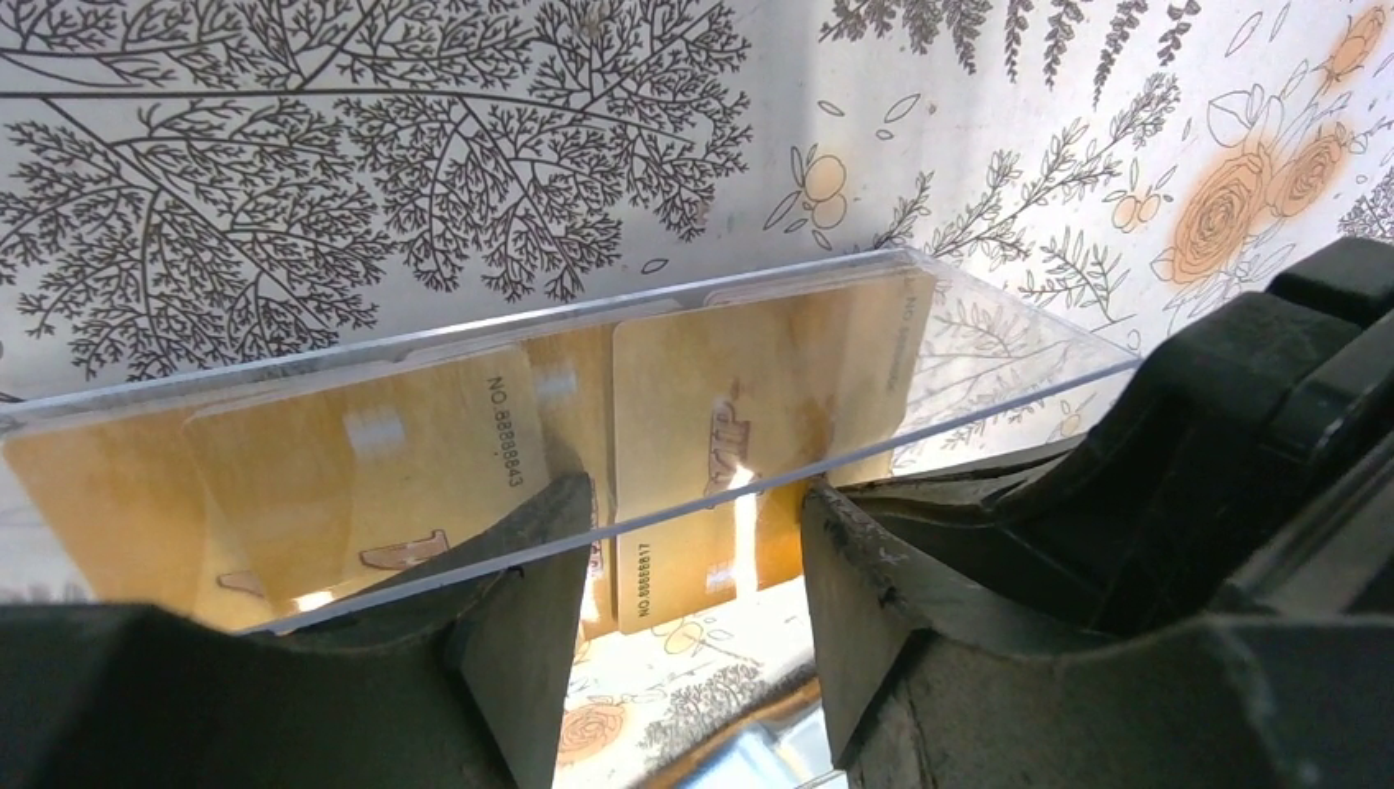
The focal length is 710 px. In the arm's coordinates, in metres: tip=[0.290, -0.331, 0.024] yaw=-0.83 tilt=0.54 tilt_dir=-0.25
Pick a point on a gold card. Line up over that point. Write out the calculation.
Gold card: at (360, 472)
Where the gripper would land: (680, 478)
Offset right in the image ≈ -0.060 m
Offset up in the image ≈ 0.019 m
Image right, in the arm's axes = (cos(yaw), sin(yaw)) = (cos(-0.83), sin(-0.83)) = (0.675, -0.738)
Image up, in the arm's axes = (-sin(yaw), cos(yaw)) = (0.738, 0.675)
Move = offset right × image right + offset up × image up = -0.060 × (0.675, -0.738) + 0.019 × (0.738, 0.675) = (-0.026, 0.057) m
New position = tip + move = (0.290, -0.331) + (-0.026, 0.057) = (0.264, -0.274) m
Length of the move = √((-0.026)² + 0.057²) = 0.063 m
Already lined up (within 0.02 m)? 0.063 ≥ 0.02, so no
